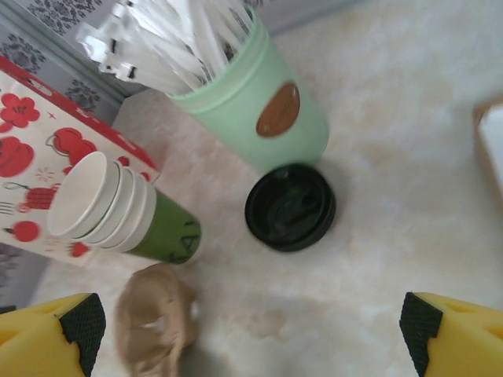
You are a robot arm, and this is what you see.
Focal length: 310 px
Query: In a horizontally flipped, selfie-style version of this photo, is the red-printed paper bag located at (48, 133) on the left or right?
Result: right
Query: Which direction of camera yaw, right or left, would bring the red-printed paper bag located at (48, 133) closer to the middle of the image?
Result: left
